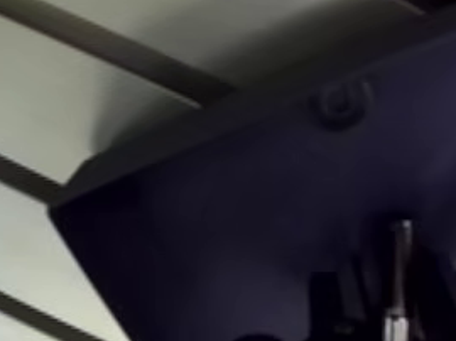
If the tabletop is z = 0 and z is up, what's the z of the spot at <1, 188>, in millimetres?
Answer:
~0mm
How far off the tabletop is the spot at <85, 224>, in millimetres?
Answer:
~23mm
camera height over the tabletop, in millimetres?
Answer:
~166mm
